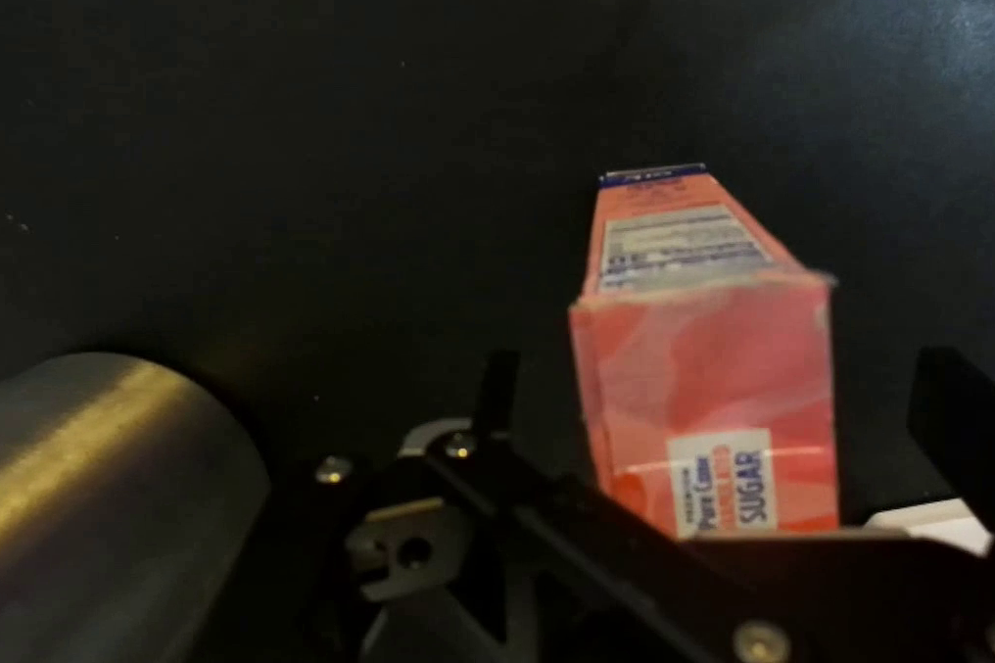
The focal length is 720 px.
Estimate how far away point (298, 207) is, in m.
0.279
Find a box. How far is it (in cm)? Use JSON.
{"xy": [699, 311], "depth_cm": 11.1}
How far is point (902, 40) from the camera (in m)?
0.250
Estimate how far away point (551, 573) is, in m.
0.088
